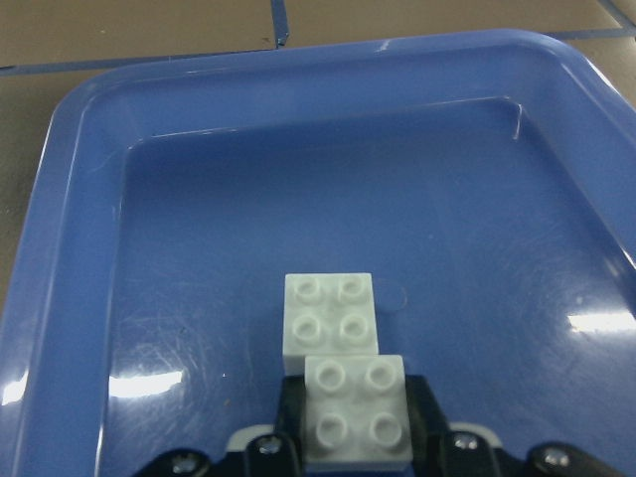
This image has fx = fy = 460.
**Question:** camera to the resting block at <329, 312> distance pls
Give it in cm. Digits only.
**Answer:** 16.1

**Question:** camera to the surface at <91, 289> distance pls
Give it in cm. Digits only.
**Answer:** 18.0

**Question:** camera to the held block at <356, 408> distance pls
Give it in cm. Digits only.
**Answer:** 14.0

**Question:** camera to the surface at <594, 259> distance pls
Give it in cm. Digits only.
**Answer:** 19.7

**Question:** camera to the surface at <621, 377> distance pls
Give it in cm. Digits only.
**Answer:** 16.7

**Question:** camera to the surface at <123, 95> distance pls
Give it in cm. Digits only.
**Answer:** 22.8

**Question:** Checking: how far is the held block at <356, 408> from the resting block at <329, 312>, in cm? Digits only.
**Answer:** 3.4

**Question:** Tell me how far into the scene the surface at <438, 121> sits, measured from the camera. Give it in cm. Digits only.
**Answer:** 25.2

